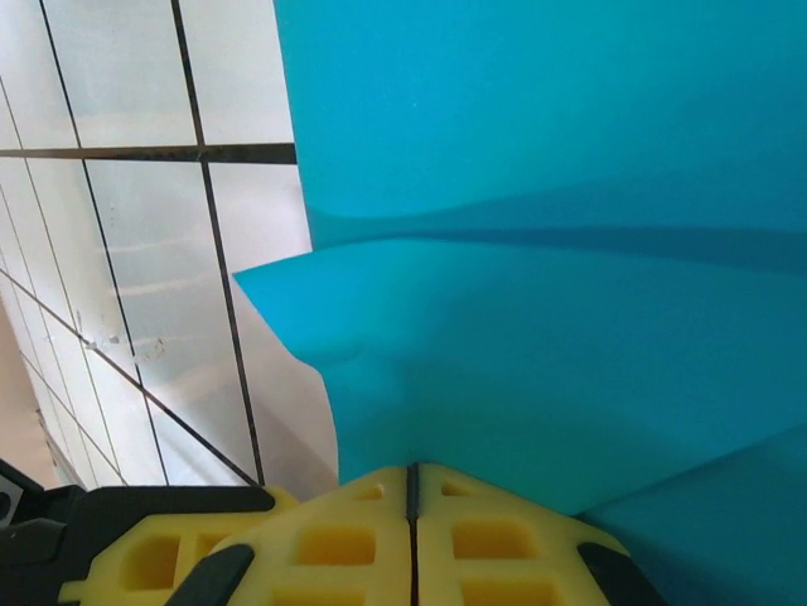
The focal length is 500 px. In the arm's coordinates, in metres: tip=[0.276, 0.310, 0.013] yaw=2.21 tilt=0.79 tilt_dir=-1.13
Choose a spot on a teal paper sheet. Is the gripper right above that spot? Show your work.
Teal paper sheet: at (542, 355)
Spot straight below the gripper: (424, 484)
Offset right in the picture ≈ 0.023 m
Offset up in the picture ≈ 0.034 m
Picture right, in the arm's axes = (cos(yaw), sin(yaw)) = (cos(2.21), sin(2.21)) = (-0.597, 0.803)
Picture up, in the arm's axes = (-sin(yaw), cos(yaw)) = (-0.803, -0.597)
Move = offset right · picture right + offset up · picture up = 0.023 · (-0.597, 0.803) + 0.034 · (-0.803, -0.597) = (-0.041, -0.002) m
Goal = tip + move = (0.276, 0.310) + (-0.041, -0.002) = (0.235, 0.308) m
Length of the move = √((-0.041)² + (-0.002)²) = 0.041 m
Lined up (within 0.02 m)? 0.041 ≥ 0.02, so no
